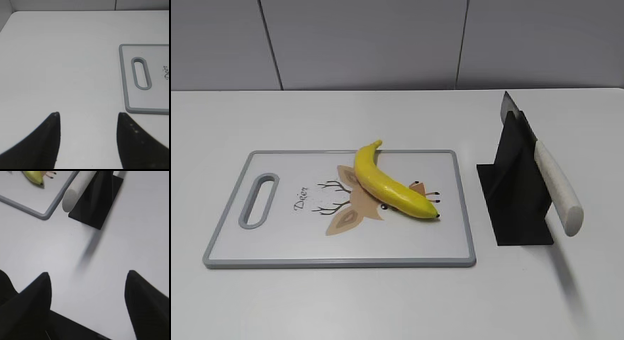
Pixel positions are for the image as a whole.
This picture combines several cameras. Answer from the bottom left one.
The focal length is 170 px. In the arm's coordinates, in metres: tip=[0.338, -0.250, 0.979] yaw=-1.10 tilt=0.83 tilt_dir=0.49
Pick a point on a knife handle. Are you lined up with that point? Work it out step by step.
Knife handle: at (78, 187)
Going straight down, the gripper lands at: (90, 308)
Error right in the image ≈ -0.012 m
Error up in the image ≈ 0.136 m
Image right, in the arm's axes = (cos(yaw), sin(yaw)) = (cos(-1.10), sin(-1.10)) = (0.454, -0.891)
Image up, in the arm's axes = (-sin(yaw), cos(yaw)) = (0.891, 0.454)
Move = error right × image right + error up × image up = -0.012 × (0.454, -0.891) + 0.136 × (0.891, 0.454) = (0.116, 0.072) m
Target = tip + move = (0.338, -0.250) + (0.116, 0.072) = (0.454, -0.178) m
Distance to move = √(0.116² + 0.072²) = 0.137 m
Lined up (within 0.02 m)? 0.137 ≥ 0.02, so no
